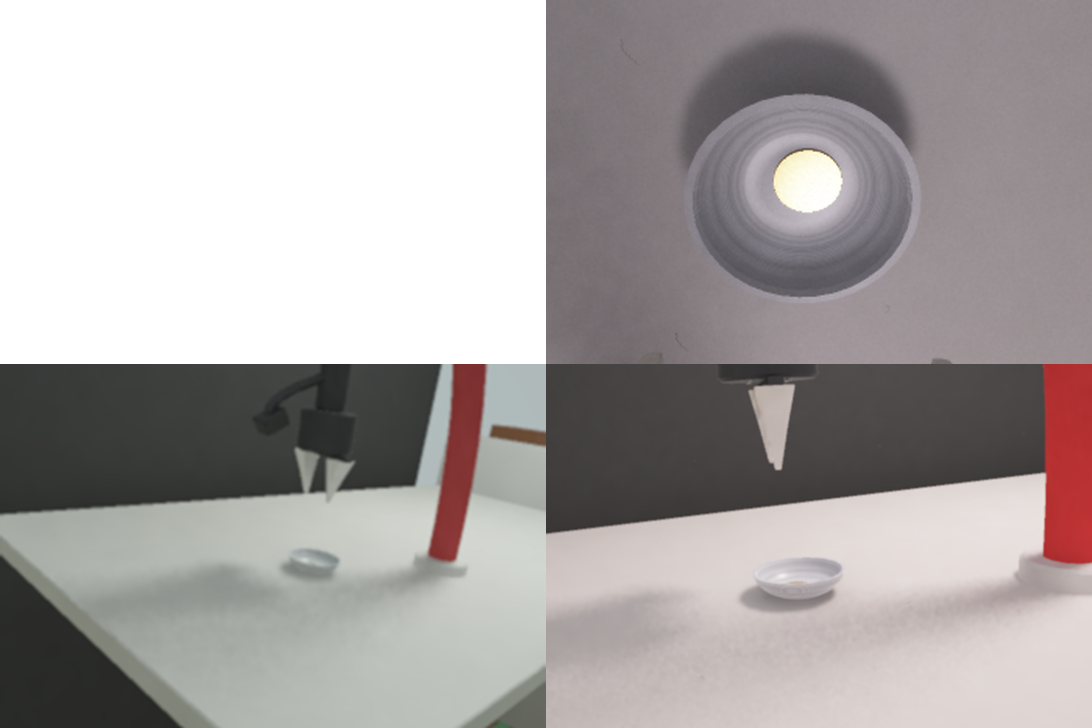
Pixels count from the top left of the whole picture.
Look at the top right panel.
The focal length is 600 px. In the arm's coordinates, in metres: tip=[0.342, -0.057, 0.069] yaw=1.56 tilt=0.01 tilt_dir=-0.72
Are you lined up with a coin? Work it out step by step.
Coin: pixel (807, 180)
Going straight down, the gripper lands at: (796, 148)
Error right in the image ≈ 0.004 m
Error up in the image ≈ -0.012 m
Image right, in the arm's axes = (cos(yaw), sin(yaw)) = (cos(1.56), sin(1.56)) = (0.011, 1.000)
Image up, in the arm's axes = (-sin(yaw), cos(yaw)) = (-1.000, 0.011)
Move = error right * image right + error up * image up = 0.004 * (0.011, 1.000) + (-0.012) * (-1.000, 0.011) = (0.012, 0.004) m
Goal = tip + move = (0.342, -0.057) + (0.012, 0.004) = (0.354, -0.053) m
Length of the move = sqrt(0.012^2 + 0.004^2) = 0.013 m
Lined up (within 0.02 m)? 0.013 < 0.02, so yes
